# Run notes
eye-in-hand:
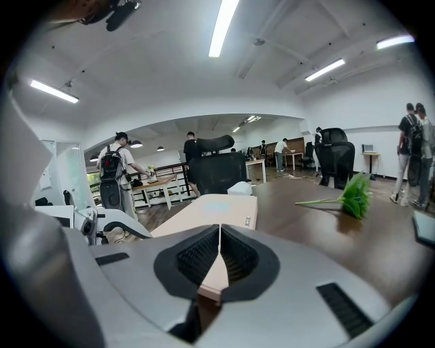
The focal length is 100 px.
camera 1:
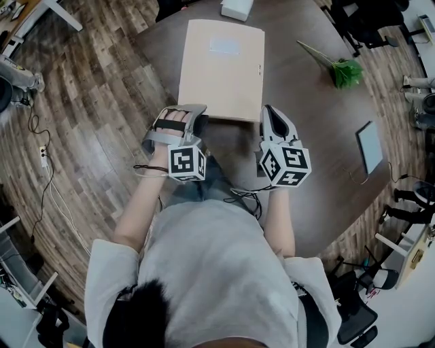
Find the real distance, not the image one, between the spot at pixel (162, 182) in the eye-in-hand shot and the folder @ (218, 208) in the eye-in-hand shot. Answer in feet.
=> 4.9
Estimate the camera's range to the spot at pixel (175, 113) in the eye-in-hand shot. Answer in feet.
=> 7.5
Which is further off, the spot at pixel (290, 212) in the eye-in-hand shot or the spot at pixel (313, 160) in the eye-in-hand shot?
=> spot at pixel (313, 160) in the eye-in-hand shot
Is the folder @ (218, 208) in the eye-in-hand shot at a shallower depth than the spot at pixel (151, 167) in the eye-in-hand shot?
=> yes
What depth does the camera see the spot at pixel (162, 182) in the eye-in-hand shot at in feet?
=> 5.0
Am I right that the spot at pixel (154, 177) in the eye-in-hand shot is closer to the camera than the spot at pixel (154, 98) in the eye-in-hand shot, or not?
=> yes
